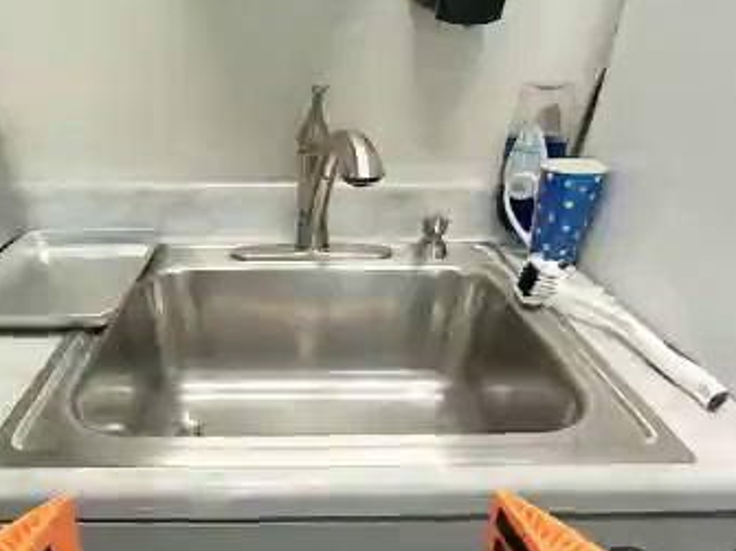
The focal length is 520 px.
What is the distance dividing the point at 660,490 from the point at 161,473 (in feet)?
1.31

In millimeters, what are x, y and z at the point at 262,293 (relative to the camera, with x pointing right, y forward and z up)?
(-157, 764, -26)

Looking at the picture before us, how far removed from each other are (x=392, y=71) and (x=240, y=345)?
1.492 ft

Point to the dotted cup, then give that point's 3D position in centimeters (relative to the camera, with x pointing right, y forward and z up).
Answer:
(565, 209), at (25.5, 77.2, 7.9)

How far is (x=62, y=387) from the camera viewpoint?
18.09 inches

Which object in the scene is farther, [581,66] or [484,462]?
[581,66]

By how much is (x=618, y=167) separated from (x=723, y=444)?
41.0 cm

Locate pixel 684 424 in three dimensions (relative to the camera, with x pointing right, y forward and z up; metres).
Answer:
(0.279, 0.492, -0.136)

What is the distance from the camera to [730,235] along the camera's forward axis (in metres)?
0.58

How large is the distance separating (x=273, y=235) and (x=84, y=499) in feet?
1.87

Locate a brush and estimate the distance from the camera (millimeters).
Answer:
(625, 330), 622 millimeters

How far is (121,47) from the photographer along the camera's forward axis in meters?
0.76

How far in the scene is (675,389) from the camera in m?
0.54

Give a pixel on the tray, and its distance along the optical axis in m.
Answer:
(45, 279), 0.668 m

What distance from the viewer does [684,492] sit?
0.43 meters

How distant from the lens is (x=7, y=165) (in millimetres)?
734

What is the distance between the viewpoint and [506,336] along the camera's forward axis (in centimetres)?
69.1

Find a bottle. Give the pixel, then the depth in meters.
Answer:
[523,163], 0.829 meters

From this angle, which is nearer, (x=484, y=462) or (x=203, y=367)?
(x=484, y=462)

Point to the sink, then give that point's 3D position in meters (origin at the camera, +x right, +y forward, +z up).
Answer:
(326, 367), at (-0.066, 0.805, -0.145)

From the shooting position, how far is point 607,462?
0.44m

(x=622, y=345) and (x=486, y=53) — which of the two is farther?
(x=486, y=53)
